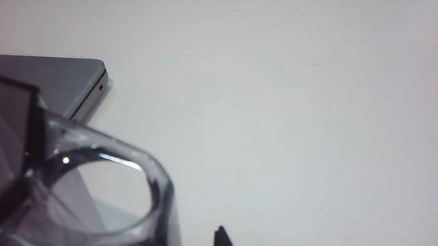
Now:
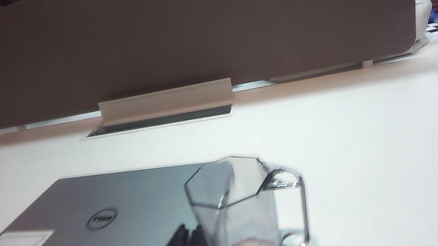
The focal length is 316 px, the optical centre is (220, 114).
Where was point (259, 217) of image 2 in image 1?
out of view
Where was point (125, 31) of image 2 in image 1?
out of view
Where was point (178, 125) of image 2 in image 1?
out of view
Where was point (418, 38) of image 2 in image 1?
out of view
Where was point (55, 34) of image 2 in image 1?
out of view
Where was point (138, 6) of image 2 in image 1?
out of view
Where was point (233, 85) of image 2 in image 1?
out of view
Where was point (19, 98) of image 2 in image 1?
out of view
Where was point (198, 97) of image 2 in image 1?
out of view
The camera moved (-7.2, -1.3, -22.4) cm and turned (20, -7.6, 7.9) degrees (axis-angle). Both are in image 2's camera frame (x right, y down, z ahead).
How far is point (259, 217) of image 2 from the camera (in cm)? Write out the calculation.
Same point in image 1: out of view, so can't triangulate
Depth by eye ~ 27.7 cm
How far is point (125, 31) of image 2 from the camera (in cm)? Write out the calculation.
Same point in image 1: out of view, so can't triangulate
Depth by eye ~ 77.0 cm
